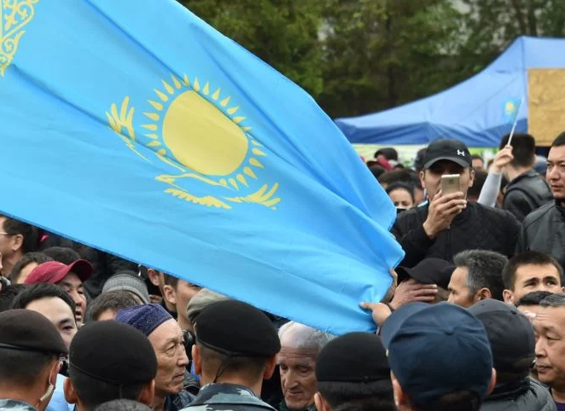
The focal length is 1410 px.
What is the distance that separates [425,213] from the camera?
865 cm

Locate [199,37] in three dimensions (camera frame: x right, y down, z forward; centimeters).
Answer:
(-35, -71, 593)

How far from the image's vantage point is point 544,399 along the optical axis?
5.46 metres

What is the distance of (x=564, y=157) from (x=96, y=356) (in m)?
4.76

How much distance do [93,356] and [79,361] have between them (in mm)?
59

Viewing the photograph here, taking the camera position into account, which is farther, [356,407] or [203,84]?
[203,84]

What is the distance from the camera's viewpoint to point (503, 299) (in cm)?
758

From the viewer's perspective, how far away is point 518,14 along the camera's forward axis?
39.5 metres

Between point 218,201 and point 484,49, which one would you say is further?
point 484,49

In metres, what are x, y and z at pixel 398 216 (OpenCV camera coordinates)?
(0.78, 0.07, 9.61)

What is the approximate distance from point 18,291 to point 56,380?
129 cm

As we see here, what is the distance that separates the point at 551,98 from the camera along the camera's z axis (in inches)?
618

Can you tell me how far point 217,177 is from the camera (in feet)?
18.8

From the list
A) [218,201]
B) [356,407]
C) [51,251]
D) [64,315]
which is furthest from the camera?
[51,251]

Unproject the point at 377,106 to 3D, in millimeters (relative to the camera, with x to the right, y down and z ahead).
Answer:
(2773, -2904, 41570)

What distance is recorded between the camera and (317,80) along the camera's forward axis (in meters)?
34.1

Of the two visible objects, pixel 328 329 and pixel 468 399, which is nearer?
pixel 468 399

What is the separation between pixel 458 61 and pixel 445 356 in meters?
36.9

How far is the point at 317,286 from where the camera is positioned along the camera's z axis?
18.1ft

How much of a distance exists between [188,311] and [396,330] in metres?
3.16

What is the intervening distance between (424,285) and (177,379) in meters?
2.03

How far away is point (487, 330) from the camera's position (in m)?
5.31

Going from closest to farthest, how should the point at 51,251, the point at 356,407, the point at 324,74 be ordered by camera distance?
1. the point at 356,407
2. the point at 51,251
3. the point at 324,74
